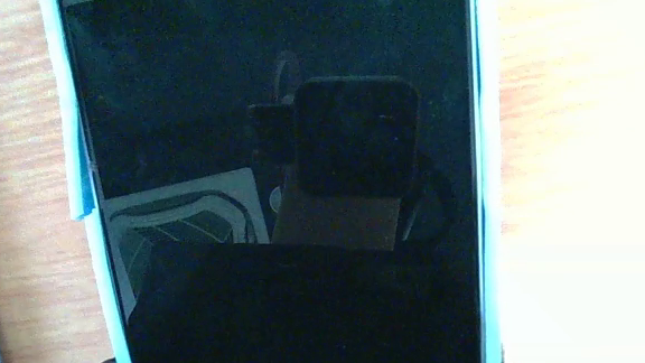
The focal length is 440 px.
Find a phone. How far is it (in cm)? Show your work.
Location: (293, 243)
Opposite edges: (103, 236), (480, 230)
Size in pixels = √((480 - 103)² + (236 - 230)²) = 377 px
Real size ≈ 7.0 cm
Distance from the camera = focal length × real size / size in pixels = 440 × 7.0 / 377 = 8.2 cm
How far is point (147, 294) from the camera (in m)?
0.083
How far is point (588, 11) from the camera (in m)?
0.082
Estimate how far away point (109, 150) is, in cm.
7.9
